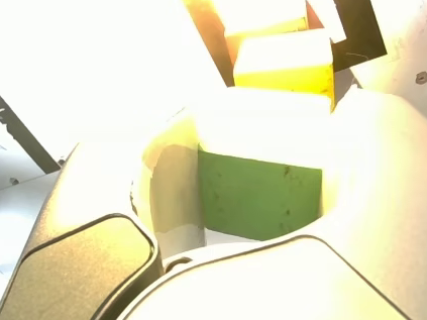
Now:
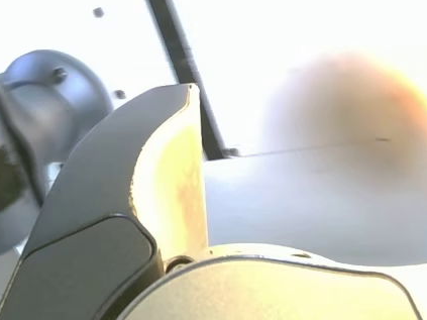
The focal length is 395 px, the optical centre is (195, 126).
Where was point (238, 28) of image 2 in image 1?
[16, 55]
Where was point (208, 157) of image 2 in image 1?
[47, 171]
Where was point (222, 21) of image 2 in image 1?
[1, 51]
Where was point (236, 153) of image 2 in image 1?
[67, 164]
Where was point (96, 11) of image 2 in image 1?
out of view
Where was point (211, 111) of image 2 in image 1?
[30, 131]
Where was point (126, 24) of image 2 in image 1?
out of view
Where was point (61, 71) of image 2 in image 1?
out of view
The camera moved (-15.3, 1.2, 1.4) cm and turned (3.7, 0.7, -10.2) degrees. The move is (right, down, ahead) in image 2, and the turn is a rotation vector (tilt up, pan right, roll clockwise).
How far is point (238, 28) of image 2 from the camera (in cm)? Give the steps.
In image 1: (16, 55)
Lens distortion: small
Corrected for the turn = (16, 55) rotated by (-3.7, -0.7, 10.2) degrees = (25, 50)
Parallax in x = 25 − 238 = -213 px
Pixels from centre = 25 − 195 = -170 px
Depth = (focal length × move right − pixels from centre × move ahead) / parallax = (395 × (-15.3) − (-170) × 1.4) / (-213) = (-6043.5 − (-238)) / (-213) = -5805.5 / (-213) = 27.3 cm
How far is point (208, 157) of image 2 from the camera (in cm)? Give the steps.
In image 1: (47, 171)
Lens distortion: small
Corrected for the turn = (47, 171) rotated by (-3.7, -0.7, 10.2) degrees = (32, 169)
Parallax in x = 32 − 208 = -176 px
Pixels from centre = 32 − 195 = -163 px
Depth = (focal length × move right − pixels from centre × move ahead) / parallax = (395 × (-15.3) − (-163) × 1.4) / (-176) = (-6043.5 − (-228.2)) / (-176) = -5815.3 / (-176) = 33.0 cm
